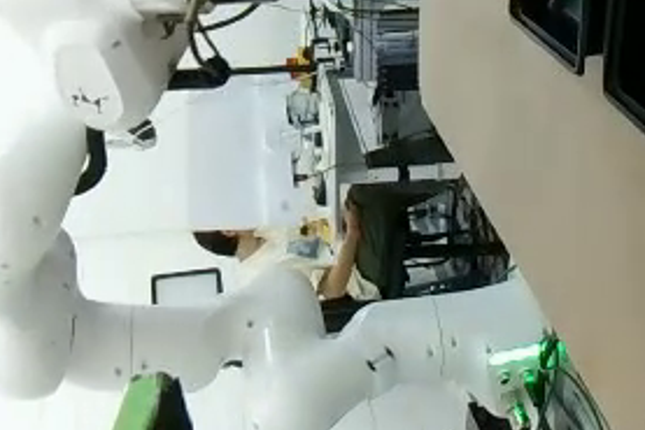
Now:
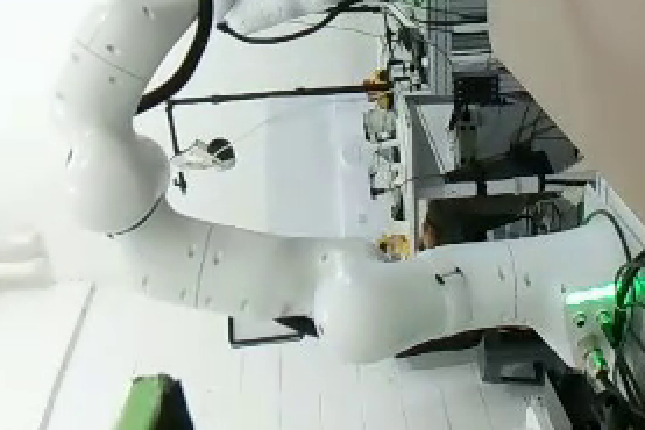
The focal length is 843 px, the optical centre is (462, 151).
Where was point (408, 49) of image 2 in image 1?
[333, 29]
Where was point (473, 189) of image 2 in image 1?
[396, 174]
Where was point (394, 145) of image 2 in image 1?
[317, 130]
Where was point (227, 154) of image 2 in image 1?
[148, 134]
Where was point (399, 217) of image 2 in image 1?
[321, 202]
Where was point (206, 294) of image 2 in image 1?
[138, 362]
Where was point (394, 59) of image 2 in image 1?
[319, 37]
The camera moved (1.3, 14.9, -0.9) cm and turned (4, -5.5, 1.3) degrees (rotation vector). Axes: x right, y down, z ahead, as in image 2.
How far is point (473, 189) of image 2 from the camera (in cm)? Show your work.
Same point in image 1: (396, 174)
Lens distortion: small
Corrected for the turn = (396, 174) rotated by (-4, 5.5, -1.3) degrees = (478, 234)
Shift in y = 234 - 189 = 45 px
Pixels from centre = 234 - 151 = 83 px
Depth = (focal length × move down - pixels from centre × move ahead) / shift = (843 × 14.9 - 83 × (-0.9)) / 45 = (12560.7 - (-74.7)) / 45 = 12635.4 / 45 = 280.8 cm
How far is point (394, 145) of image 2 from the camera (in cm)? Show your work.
Same point in image 1: (317, 130)
Lens distortion: small
Corrected for the turn = (317, 130) rotated by (-4, 5.5, -1.3) degrees = (399, 191)
Shift in y = 191 - 145 = 46 px
Pixels from centre = 191 - 151 = 40 px
Depth = (focal length × move down - pixels from centre × move ahead) / shift = (843 × 14.9 - 40 × (-0.9)) / 46 = (12560.7 - (-36)) / 46 = 12596.7 / 46 = 273.8 cm
